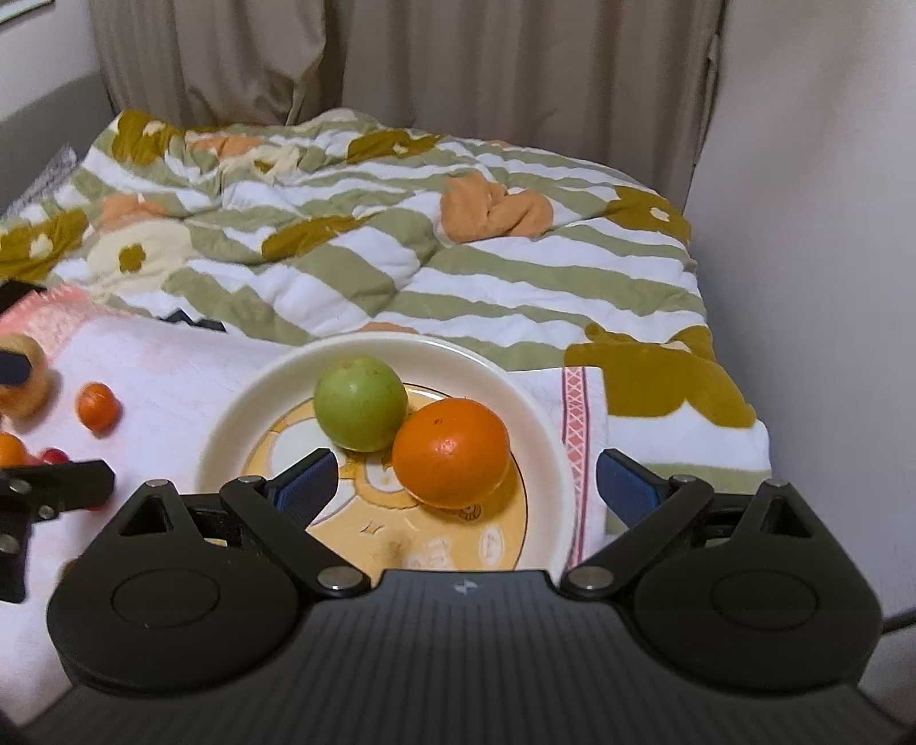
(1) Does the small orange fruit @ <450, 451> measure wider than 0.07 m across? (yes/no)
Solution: no
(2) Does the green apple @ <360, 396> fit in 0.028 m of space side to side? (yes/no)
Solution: no
